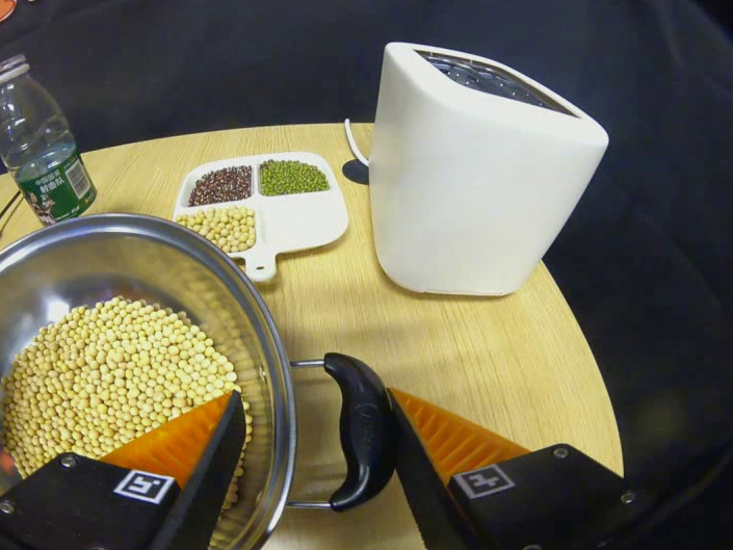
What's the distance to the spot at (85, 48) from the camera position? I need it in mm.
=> Estimated at 257 millimeters.
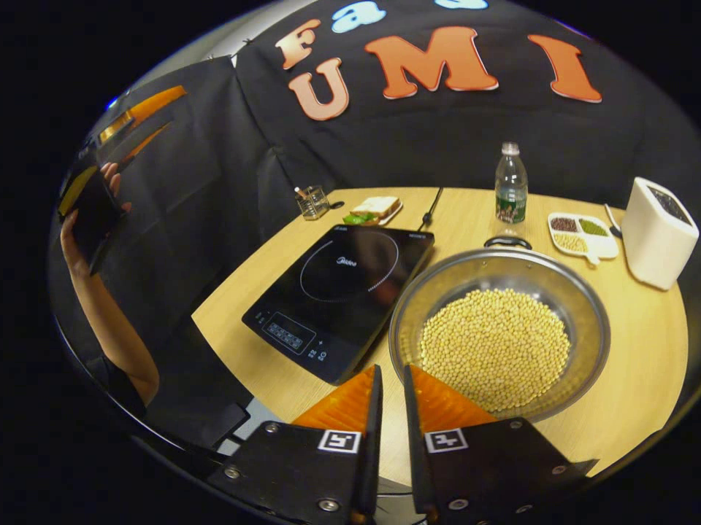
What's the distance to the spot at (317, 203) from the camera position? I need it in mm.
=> Estimated at 698 millimeters.
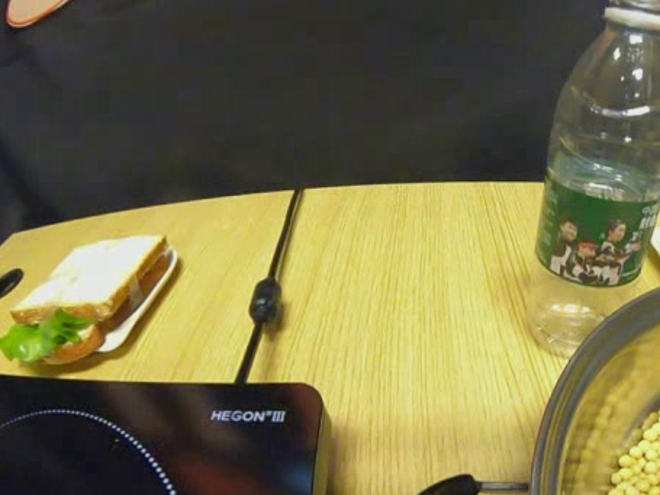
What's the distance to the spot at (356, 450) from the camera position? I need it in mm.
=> Estimated at 216 millimeters.
